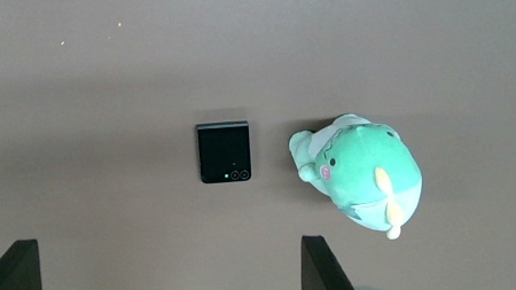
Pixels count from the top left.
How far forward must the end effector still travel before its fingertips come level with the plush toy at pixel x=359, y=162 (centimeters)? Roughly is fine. Approximately 28 cm.
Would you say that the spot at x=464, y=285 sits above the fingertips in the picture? No.
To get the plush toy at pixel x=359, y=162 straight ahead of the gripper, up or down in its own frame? Go down.
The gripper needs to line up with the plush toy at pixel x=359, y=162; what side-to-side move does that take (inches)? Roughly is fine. Looks like 7 in right.
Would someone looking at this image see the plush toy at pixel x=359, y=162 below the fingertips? No.
